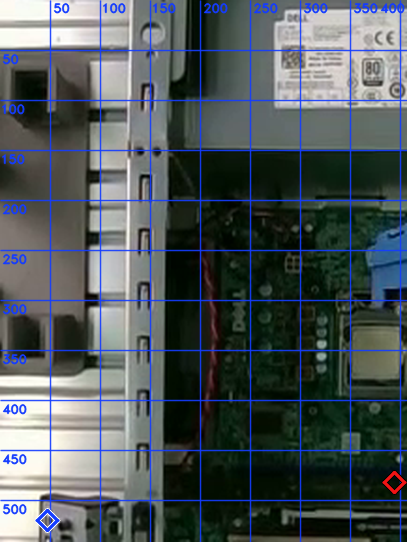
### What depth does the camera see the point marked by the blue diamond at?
348 millimetres.

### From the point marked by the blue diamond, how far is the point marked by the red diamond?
194 millimetres.

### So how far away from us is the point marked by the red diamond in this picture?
415 millimetres.

